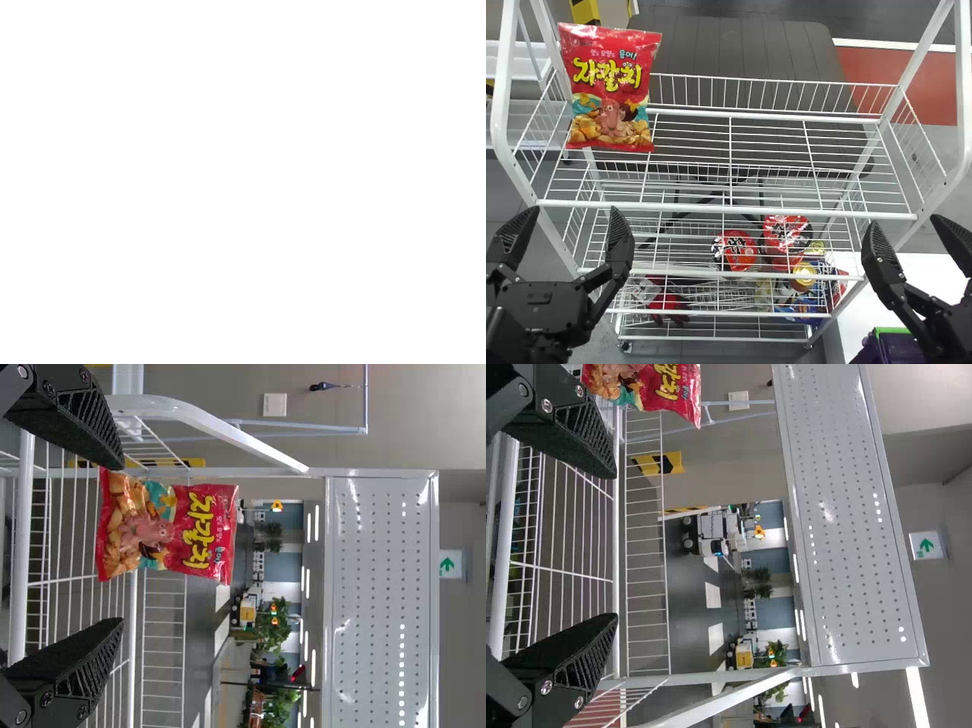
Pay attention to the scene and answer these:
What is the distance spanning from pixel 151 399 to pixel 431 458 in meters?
1.565

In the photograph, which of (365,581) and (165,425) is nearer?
(365,581)

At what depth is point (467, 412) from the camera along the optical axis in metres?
1.438

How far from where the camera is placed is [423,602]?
1.648 feet

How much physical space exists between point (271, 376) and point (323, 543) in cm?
135.6

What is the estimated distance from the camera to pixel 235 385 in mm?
1574

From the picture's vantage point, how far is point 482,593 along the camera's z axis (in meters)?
2.191

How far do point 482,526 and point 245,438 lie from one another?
8.179ft

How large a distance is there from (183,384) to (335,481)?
4.616 ft

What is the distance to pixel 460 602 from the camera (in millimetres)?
2263

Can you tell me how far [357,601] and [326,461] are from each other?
3.759 feet

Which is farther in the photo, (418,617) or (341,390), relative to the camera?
(341,390)

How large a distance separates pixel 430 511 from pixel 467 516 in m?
2.174

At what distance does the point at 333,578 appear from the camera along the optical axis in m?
0.514

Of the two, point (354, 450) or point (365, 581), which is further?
point (354, 450)

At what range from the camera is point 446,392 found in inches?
57.35

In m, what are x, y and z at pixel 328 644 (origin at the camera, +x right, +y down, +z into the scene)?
(0.148, 0.174, 0.511)

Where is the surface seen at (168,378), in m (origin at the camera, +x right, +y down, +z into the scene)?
(-0.406, -0.901, 1.618)

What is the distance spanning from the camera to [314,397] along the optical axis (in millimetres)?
1523

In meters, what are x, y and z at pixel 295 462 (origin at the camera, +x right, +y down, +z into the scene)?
(0.092, -0.138, 0.514)

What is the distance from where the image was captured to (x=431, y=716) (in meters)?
0.498
